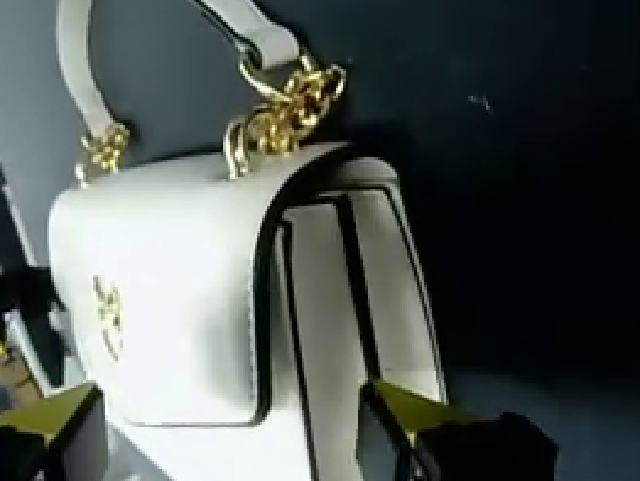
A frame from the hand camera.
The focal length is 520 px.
[request] How far into the scene is the surface at (393, 219), counting from the camera? Round it. Use a full sentence.
[reply] The distance between the lens and the surface at (393, 219) is 5 inches.
[request] Could you work out the distance between the surface at (476, 349) and the surface at (64, 133)? Round it. Use a full sentence.
[reply] The vector from the surface at (476, 349) to the surface at (64, 133) has a length of 12 inches.
[request] I'd like to know which is nearer the camera: the surface at (246, 423) or the surface at (64, 133). Use a full sentence.
[reply] Comparing the surface at (246, 423) with the surface at (64, 133), the nearer to the camera is the surface at (246, 423).
[request] Tell me how far it is between the surface at (94, 136) and the surface at (246, 423). Round it. Use a full sentence.
[reply] The direct distance between the surface at (94, 136) and the surface at (246, 423) works out to 8 inches.
[request] Say how much deeper the surface at (94, 136) sits than the surface at (570, 79). Round it. Use a full sentence.
[reply] The depth of the surface at (94, 136) exceeds that of the surface at (570, 79) by 6 inches.
[request] Check whether the distance from the camera to the surface at (344, 163) exceeds 3 inches.
[reply] yep
[request] Estimate the camera's range to the surface at (476, 349). Round it. Use a full sentence.
[reply] In this image, the depth of the surface at (476, 349) is roughly 5 inches.
